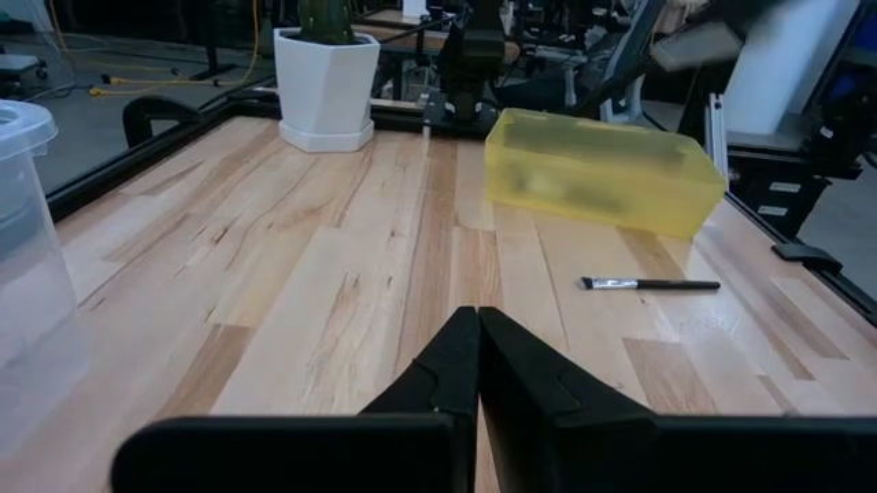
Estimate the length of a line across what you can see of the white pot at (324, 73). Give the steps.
Actual span ~ 13.3 cm
Opposite edges: (326, 45), (326, 151)
Apparent span = 151 - 45 = 106 px
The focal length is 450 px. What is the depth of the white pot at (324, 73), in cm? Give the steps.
Depth = focal length * actual span / apparent span = 450 * 13.3 / 106 = 56.5 cm
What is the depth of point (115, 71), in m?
3.921
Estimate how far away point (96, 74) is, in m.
3.836
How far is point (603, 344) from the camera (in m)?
0.329
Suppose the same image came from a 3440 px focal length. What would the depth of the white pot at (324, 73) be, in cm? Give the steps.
Depth = focal length * actual span / apparent span = 3440 * 13.3 / 106 = 431.6 cm
